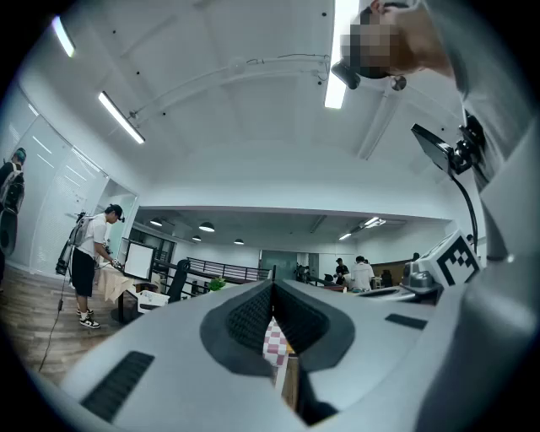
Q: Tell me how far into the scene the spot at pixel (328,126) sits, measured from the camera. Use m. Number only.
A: 2.028
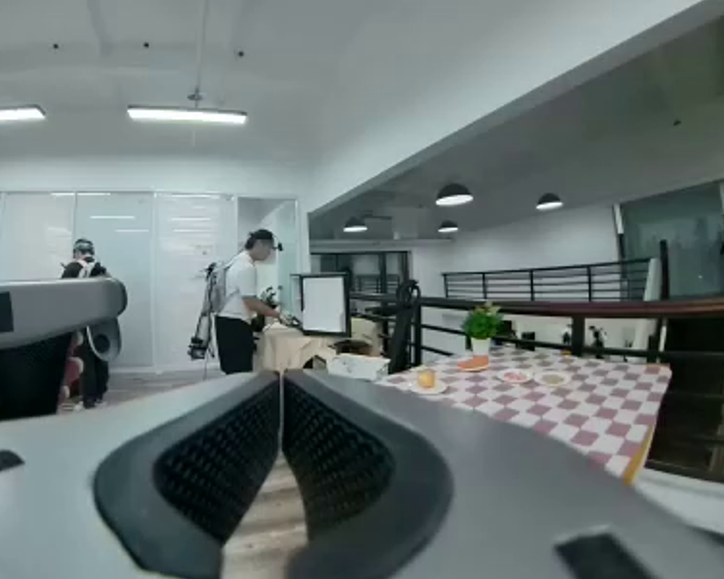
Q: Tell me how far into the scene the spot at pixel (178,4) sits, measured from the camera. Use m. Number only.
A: 1.527
